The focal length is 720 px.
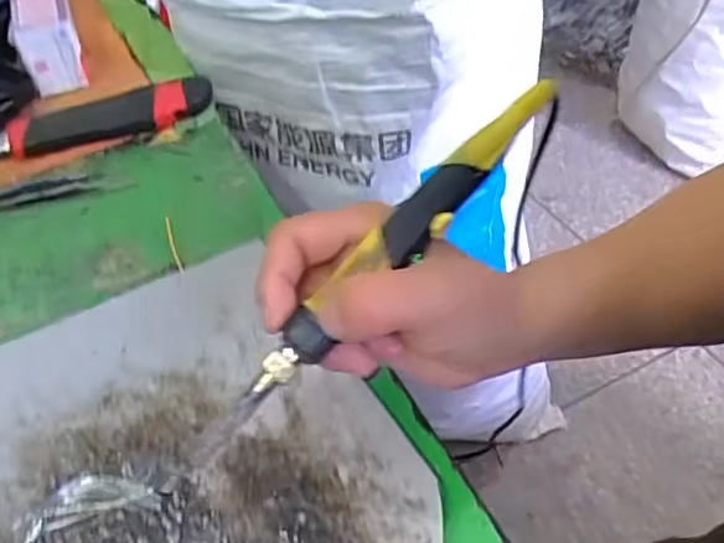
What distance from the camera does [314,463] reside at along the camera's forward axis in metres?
0.314

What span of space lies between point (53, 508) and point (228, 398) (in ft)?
0.277

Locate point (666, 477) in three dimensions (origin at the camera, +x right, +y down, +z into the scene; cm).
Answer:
(45.0, 30.6, 103.5)

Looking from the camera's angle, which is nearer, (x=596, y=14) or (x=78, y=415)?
(x=78, y=415)

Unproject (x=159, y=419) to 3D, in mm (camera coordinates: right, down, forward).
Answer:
(-94, 69, 339)

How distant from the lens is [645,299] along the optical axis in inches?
13.41

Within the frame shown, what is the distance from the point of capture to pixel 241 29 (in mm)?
542

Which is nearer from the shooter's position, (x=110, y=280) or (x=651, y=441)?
(x=110, y=280)

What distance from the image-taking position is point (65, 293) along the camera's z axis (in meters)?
0.420

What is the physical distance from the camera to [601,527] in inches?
39.14

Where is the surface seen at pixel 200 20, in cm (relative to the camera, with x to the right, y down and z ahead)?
(-12.4, -19.3, 55.7)

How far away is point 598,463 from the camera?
1.051m

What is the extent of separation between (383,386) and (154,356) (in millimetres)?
117

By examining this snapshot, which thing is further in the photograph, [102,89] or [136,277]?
[102,89]

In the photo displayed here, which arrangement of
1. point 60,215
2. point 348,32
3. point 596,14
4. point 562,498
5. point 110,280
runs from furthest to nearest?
point 596,14, point 562,498, point 348,32, point 60,215, point 110,280

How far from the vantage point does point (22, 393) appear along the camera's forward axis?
355mm

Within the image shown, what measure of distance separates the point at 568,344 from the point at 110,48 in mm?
488

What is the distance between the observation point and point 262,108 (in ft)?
1.947

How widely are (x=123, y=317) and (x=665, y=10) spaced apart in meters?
1.325

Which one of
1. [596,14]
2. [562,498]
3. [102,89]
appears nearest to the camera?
[102,89]

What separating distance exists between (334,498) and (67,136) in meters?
0.339

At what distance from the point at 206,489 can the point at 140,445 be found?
4.3 centimetres

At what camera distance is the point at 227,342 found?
1.212 ft
